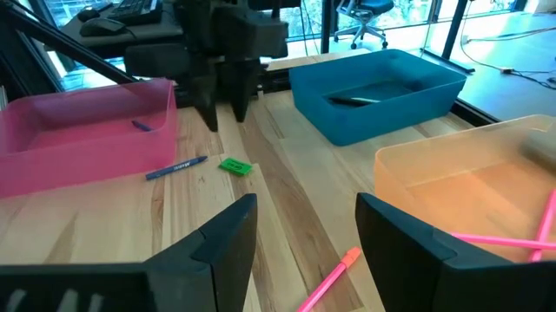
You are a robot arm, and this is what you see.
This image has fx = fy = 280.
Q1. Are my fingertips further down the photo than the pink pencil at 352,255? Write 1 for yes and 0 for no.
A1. 0.

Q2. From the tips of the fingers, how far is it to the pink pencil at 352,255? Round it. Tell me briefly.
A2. I estimate 20 cm.

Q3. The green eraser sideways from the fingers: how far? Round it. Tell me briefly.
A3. Approximately 7 cm left.

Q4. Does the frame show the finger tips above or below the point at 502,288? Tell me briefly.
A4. The finger tips appear above the point at 502,288 in the frame.

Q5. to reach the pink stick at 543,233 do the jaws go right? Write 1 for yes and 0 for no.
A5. 1

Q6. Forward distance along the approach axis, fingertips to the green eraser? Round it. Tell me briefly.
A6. Approx. 27 cm.

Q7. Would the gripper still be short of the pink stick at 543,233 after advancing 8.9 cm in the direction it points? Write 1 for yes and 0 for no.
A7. 1

